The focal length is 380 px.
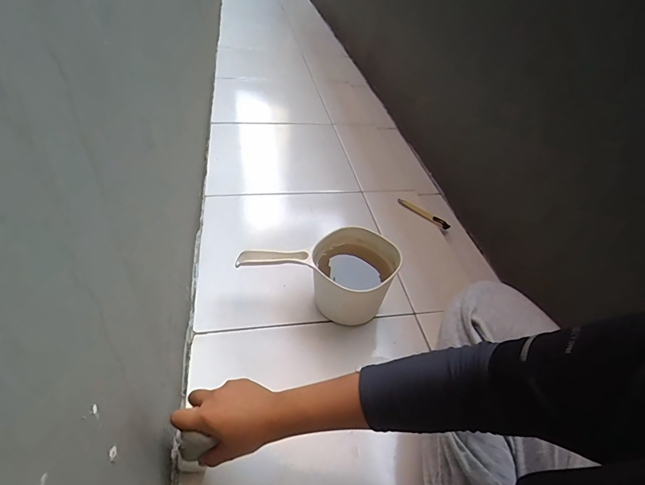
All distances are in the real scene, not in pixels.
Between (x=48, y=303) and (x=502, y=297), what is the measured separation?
500mm

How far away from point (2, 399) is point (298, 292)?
54.6 centimetres

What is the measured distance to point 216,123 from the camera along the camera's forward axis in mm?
1222

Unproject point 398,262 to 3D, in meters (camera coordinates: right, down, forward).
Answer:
(0.130, 0.034, 0.648)

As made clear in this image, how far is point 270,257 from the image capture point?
2.088 feet

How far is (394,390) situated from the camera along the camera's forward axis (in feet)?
1.22

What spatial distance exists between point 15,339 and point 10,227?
0.176ft

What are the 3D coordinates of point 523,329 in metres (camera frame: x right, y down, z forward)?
(0.243, 0.105, 0.460)

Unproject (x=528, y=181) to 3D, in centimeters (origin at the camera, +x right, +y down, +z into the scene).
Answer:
(34.2, -10.1, 63.0)

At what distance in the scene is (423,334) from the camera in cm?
67.6

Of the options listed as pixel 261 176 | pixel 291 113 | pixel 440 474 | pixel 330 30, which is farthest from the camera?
pixel 330 30

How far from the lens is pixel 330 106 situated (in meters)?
1.33

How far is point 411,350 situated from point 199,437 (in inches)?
14.58

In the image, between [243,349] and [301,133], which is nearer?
[243,349]

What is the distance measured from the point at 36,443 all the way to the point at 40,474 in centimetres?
1.7

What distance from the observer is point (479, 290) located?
525mm

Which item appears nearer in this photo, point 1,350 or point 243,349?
point 1,350

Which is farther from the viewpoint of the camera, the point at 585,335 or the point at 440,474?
the point at 440,474

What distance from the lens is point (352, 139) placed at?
121.6cm

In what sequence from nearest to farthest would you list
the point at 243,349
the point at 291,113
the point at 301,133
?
the point at 243,349, the point at 301,133, the point at 291,113

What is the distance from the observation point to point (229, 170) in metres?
1.36

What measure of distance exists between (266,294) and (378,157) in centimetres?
65.6

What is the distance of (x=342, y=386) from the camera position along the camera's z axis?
0.40 meters
